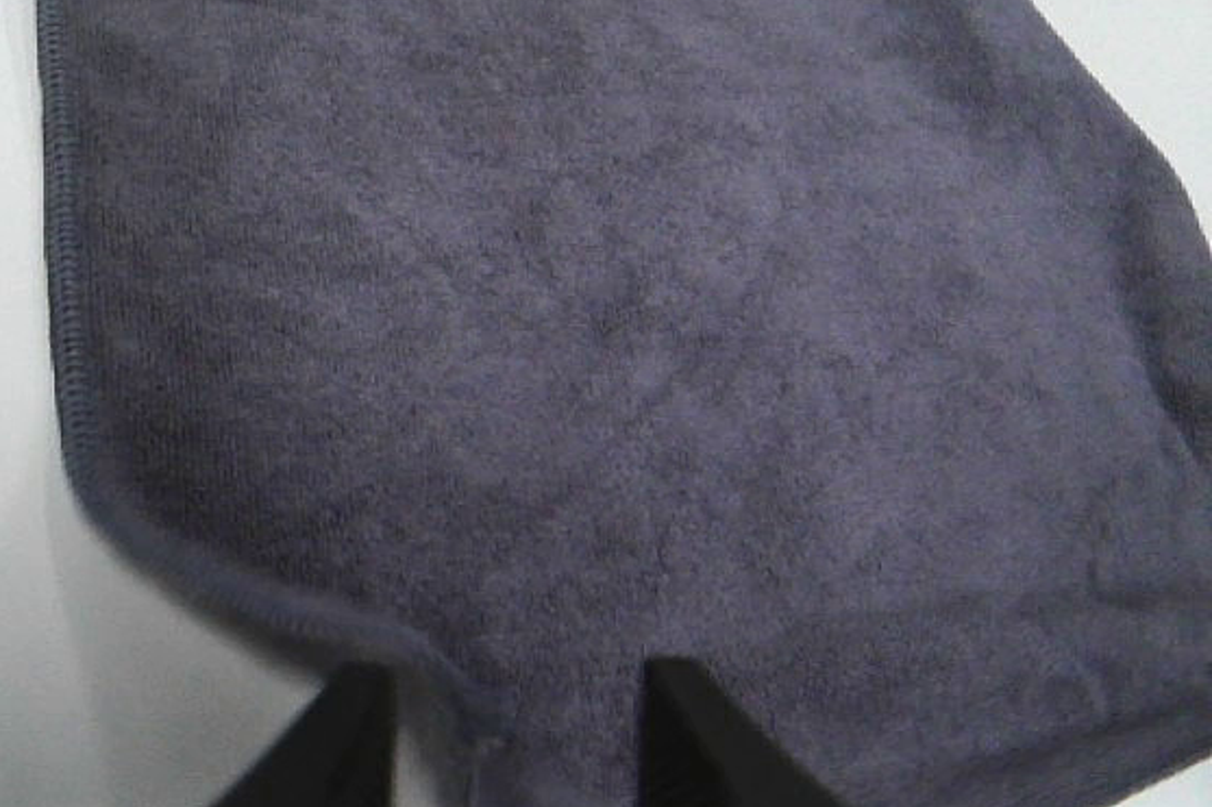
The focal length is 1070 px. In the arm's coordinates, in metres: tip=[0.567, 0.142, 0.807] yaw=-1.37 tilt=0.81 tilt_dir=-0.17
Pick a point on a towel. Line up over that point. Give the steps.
Towel: pixel (582, 375)
Going straight down, the gripper lands at: (343, 788)
Offset right in the image: about 0.049 m
Offset up in the image: about 0.090 m
Image right, in the arm's axes = (cos(yaw), sin(yaw)) = (cos(-1.37), sin(-1.37)) = (0.199, -0.980)
Image up, in the arm's axes = (-sin(yaw), cos(yaw)) = (0.980, 0.199)
Move = offset right * image right + offset up * image up = 0.049 * (0.199, -0.980) + 0.090 * (0.980, 0.199) = (0.098, -0.030) m
Target = tip + move = (0.567, 0.142) + (0.098, -0.030) = (0.665, 0.112) m
Length of the move = sqrt(0.098^2 + (-0.030)^2) = 0.102 m
Lined up to begin with (within 0.02 m)? 0.102 >= 0.02, so no
